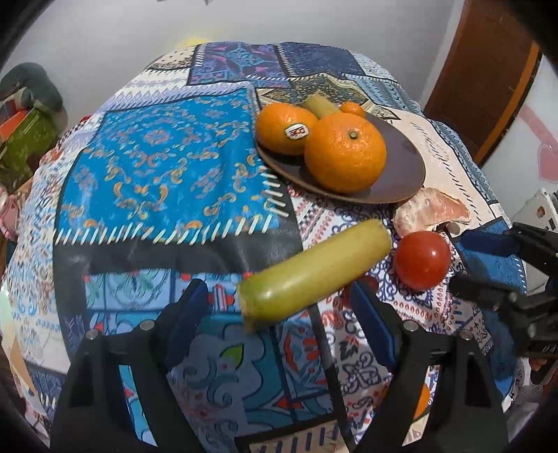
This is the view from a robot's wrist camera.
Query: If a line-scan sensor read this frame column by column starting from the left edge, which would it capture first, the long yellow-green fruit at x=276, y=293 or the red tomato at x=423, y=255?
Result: the long yellow-green fruit
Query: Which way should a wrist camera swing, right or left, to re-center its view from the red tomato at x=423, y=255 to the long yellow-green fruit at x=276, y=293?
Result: left
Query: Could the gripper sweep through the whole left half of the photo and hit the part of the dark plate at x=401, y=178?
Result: no
